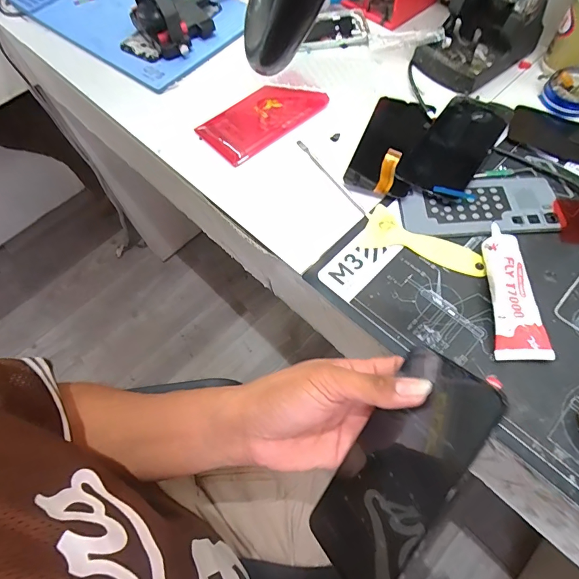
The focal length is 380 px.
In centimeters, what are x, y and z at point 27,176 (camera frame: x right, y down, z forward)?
(-79.6, -34.5, 116.2)

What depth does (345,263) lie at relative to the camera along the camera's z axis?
0.381 metres

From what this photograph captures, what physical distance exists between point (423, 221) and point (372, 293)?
10.1cm

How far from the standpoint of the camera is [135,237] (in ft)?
4.259

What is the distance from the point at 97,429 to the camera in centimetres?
31.5

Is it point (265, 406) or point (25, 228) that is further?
point (25, 228)

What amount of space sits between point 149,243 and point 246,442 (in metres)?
1.133

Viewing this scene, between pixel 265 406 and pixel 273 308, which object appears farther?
pixel 273 308

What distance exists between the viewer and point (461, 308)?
353mm

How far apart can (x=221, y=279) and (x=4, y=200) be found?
2.407 feet

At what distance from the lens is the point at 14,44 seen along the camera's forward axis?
0.544 metres

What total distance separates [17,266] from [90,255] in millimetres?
232

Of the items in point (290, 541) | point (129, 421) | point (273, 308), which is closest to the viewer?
point (129, 421)

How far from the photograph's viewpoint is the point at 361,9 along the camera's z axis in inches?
22.16

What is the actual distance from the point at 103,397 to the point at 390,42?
0.536 m

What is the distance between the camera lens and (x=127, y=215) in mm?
1147

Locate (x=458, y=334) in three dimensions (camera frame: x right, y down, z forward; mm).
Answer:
(151, 41, 342)

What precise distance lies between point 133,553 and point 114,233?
1.244m

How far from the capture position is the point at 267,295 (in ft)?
3.933

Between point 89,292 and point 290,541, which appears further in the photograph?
point 89,292

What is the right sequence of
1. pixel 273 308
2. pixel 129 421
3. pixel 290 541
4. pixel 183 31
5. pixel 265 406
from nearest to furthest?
1. pixel 265 406
2. pixel 129 421
3. pixel 290 541
4. pixel 183 31
5. pixel 273 308

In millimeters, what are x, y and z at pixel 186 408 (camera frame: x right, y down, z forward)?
(-81, 94, 302)

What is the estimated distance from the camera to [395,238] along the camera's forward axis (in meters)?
0.389
